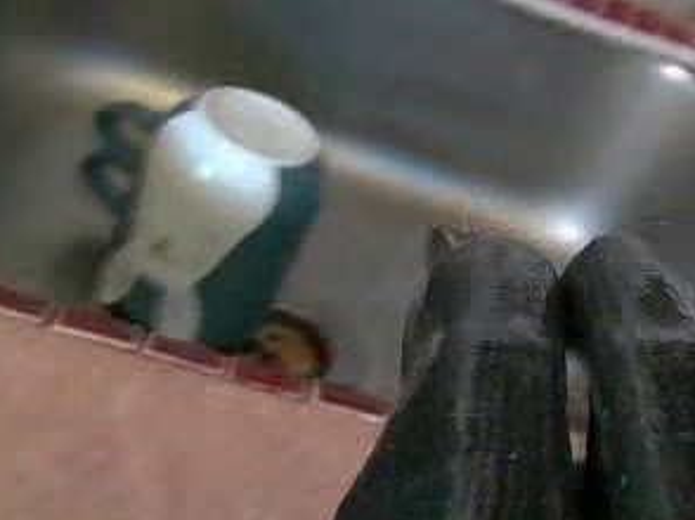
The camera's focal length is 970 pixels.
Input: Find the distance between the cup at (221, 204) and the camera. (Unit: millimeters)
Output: 393 millimetres.
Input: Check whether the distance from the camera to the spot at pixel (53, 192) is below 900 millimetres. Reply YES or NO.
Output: YES.
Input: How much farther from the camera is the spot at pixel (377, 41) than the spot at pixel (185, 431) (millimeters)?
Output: 300 millimetres.
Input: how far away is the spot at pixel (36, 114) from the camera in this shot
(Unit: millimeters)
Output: 486 millimetres.
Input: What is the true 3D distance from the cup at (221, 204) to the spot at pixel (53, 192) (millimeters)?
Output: 117 millimetres.
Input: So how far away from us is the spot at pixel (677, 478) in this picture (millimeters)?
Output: 61 millimetres.
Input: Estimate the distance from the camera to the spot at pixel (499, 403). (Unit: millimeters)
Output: 69 millimetres.
